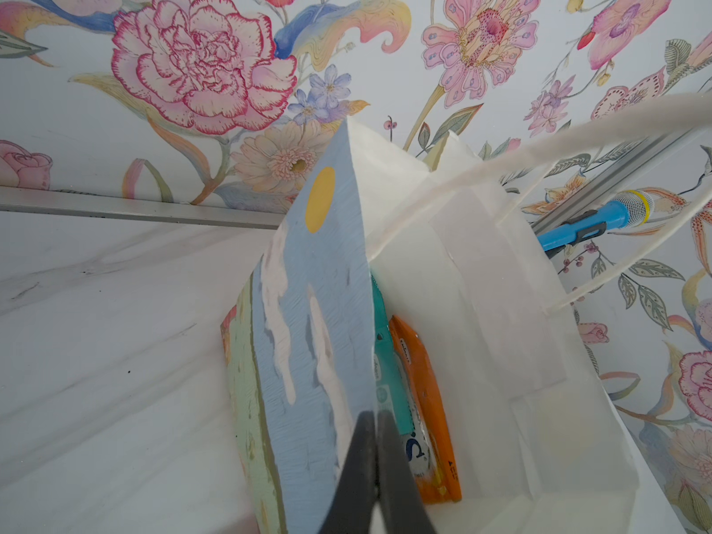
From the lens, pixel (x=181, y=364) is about 307 millimeters away.
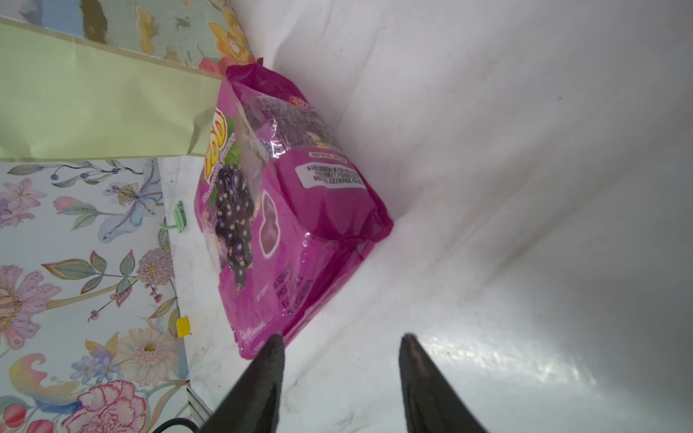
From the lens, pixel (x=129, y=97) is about 187 millimeters away.
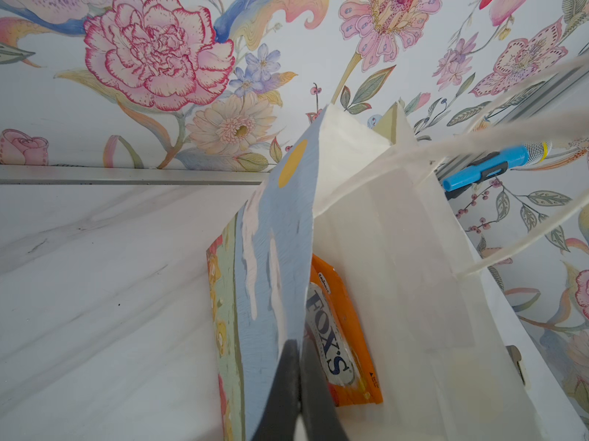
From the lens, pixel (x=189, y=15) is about 270 millimeters away.
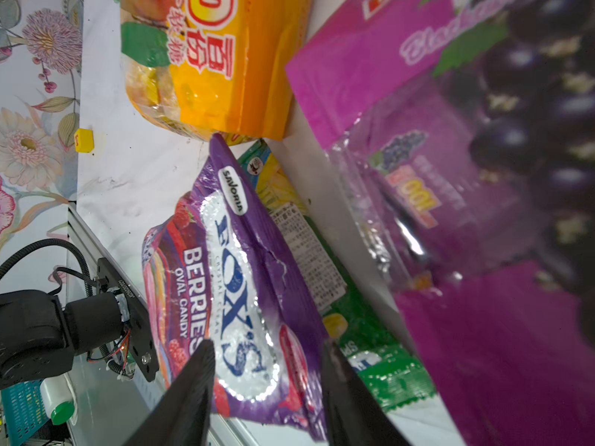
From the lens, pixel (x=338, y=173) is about 85 millimeters away.
